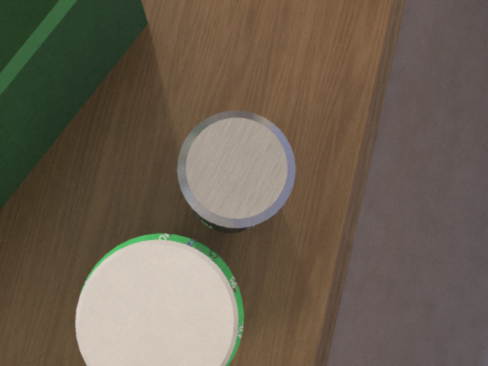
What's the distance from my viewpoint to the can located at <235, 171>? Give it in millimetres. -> 307
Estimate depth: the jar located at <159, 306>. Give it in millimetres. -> 300
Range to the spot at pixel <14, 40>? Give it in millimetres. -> 441
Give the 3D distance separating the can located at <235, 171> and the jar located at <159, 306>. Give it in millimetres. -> 67
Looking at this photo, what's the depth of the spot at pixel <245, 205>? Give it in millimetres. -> 306
